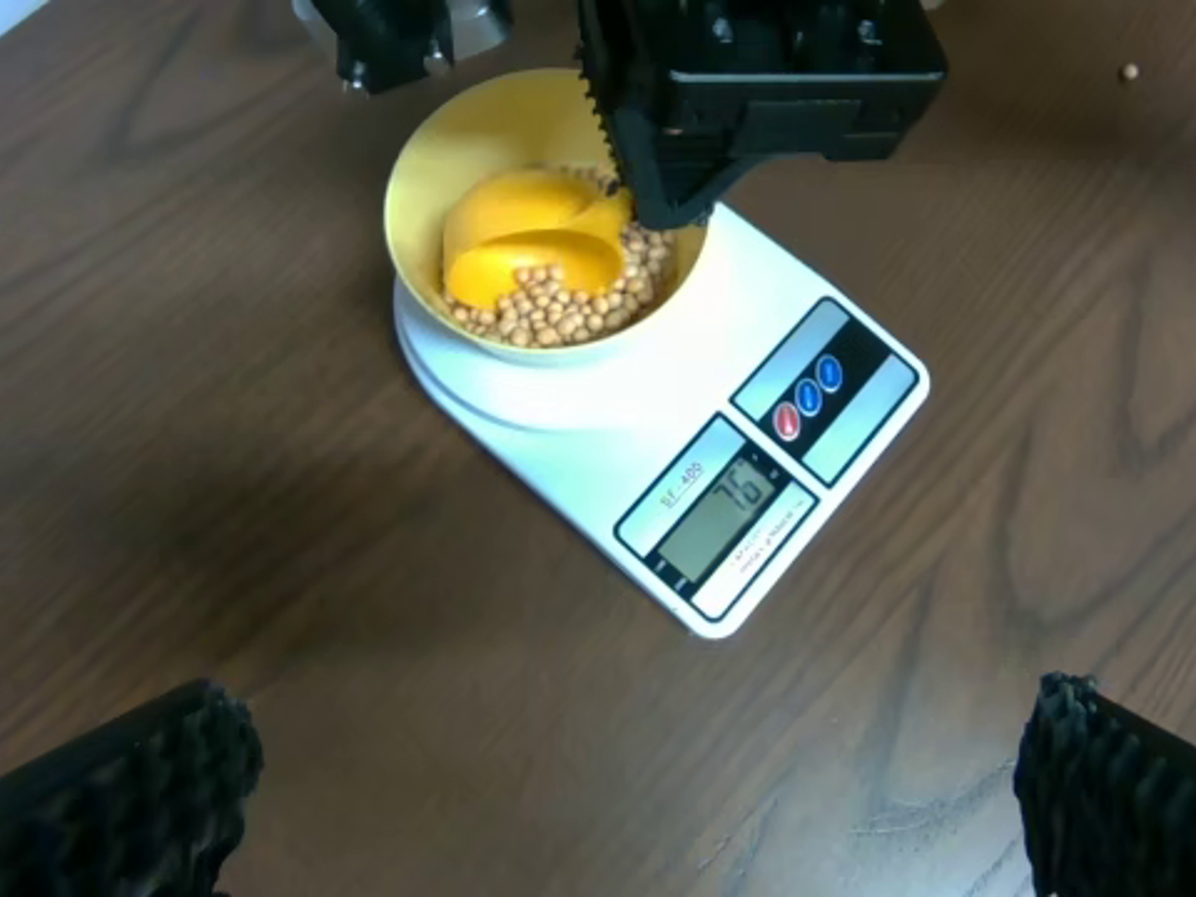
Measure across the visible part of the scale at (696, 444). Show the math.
Real size ≈ 14.9 cm
Edges: (536, 491), (756, 233)
Apparent size = √((756 − 536)² + (491 − 233)²) = 339 px
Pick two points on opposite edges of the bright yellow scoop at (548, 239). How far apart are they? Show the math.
Real size ≈ 6.2 cm
Edges: (444, 239), (619, 239)
Apparent size = 619 − 444 = 175 px
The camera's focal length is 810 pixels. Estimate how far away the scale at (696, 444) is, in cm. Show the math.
Distance = focal length × real size / apparent size = 810 × 14.9 / 339 = 35.6 cm
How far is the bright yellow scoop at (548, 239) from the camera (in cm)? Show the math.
Distance = focal length × real size / apparent size = 810 × 6.2 / 175 = 28.7 cm
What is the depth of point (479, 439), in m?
0.33
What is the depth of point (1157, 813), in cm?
7.3
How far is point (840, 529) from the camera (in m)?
0.34
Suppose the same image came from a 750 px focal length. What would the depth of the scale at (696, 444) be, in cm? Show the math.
Distance = focal length × real size / apparent size = 750 × 14.9 / 339 = 33.0 cm
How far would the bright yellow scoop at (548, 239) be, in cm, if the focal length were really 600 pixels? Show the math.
Distance = focal length × real size / apparent size = 600 × 6.2 / 175 = 21.3 cm
